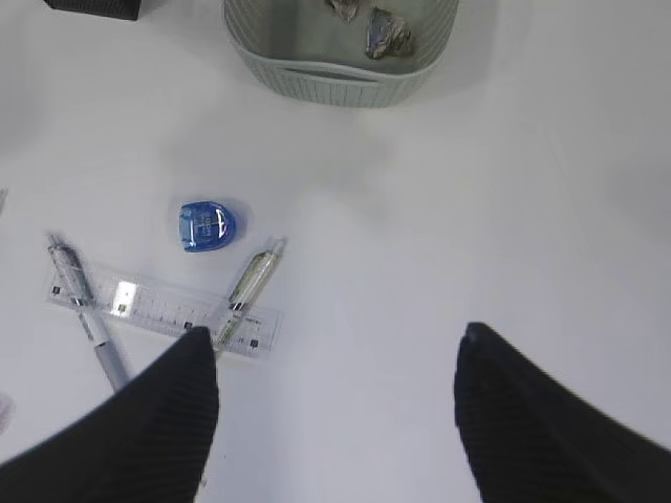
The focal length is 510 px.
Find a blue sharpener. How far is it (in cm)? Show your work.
Location: (206, 222)
Edges: (179, 228), (235, 223)
Apparent span = sqrt((235 - 179)^2 + (228 - 223)^2) = 56 px
Physical span ≈ 4.1 cm
Distance from the camera = focal length * physical span / apparent span = 510 * 4.1 / 56 = 37.3 cm
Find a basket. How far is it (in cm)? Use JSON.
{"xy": [301, 51], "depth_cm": 41.9}
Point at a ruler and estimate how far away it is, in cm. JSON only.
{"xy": [150, 304], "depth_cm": 38.9}
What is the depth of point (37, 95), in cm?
41.4
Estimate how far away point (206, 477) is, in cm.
37.6
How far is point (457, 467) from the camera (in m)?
0.38
